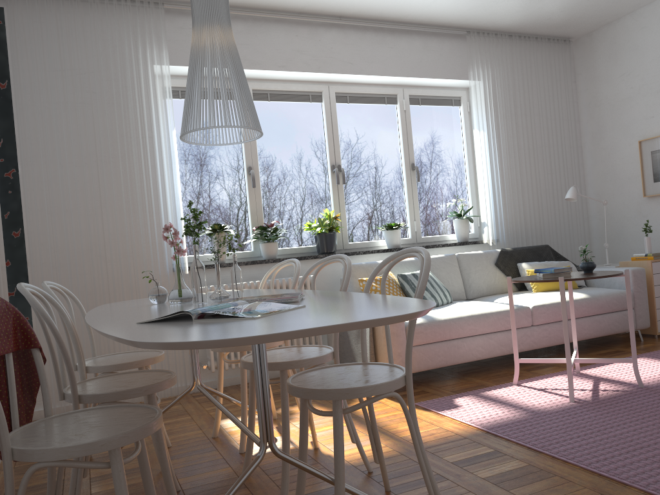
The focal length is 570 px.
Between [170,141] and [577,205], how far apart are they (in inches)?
157

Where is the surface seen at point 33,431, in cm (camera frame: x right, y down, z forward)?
(-81, 47, 155)

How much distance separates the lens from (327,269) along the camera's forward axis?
4.73 meters

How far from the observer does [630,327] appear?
3259 mm

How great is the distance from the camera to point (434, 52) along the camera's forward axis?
5.23 metres

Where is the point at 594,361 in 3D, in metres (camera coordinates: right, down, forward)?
(1.55, 0.61, 3.35)

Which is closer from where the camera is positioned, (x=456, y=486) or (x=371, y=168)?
(x=456, y=486)

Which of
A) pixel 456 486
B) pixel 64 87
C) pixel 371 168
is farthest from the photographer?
pixel 371 168

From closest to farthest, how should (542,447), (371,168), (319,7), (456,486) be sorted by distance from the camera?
(456,486) → (542,447) → (319,7) → (371,168)

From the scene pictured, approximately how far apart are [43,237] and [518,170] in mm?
4135

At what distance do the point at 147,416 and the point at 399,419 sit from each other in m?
1.78

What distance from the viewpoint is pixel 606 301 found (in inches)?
174

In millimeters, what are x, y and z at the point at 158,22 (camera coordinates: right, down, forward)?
(-1253, -1722, 4184)

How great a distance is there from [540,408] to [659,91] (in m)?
3.58

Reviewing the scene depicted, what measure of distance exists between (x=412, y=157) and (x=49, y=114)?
306 cm

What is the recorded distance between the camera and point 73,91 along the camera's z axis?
3.94m

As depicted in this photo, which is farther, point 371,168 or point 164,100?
point 371,168

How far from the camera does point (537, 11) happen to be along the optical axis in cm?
507

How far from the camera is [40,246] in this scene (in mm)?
3816

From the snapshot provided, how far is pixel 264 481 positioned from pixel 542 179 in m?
4.32

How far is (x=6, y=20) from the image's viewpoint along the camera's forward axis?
152 inches

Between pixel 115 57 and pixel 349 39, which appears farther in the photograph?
pixel 349 39

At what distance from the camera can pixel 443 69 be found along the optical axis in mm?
5263
